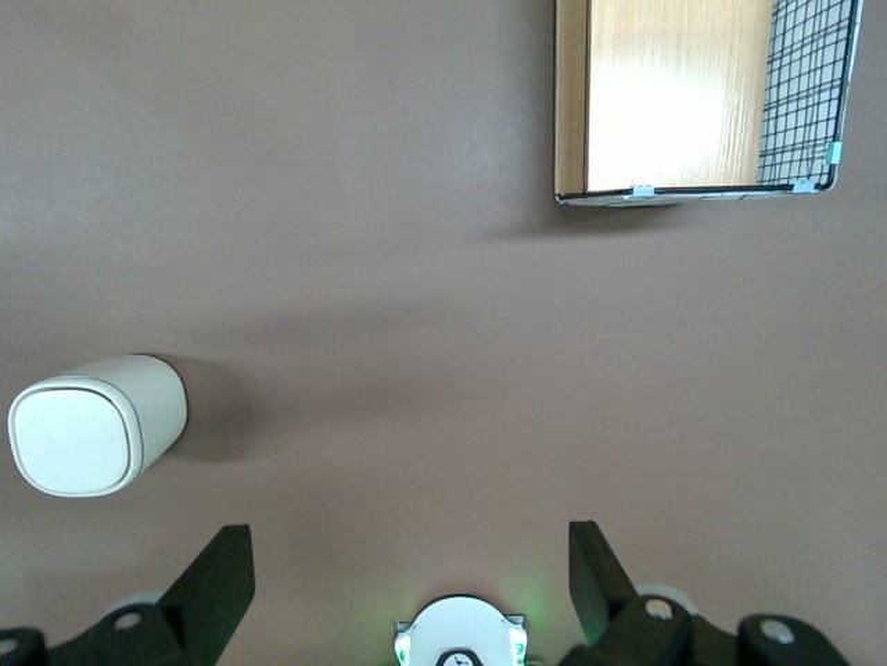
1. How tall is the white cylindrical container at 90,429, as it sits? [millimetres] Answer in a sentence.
I'd say 140 mm.
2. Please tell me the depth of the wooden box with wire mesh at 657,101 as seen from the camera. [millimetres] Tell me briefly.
467 mm, roughly.
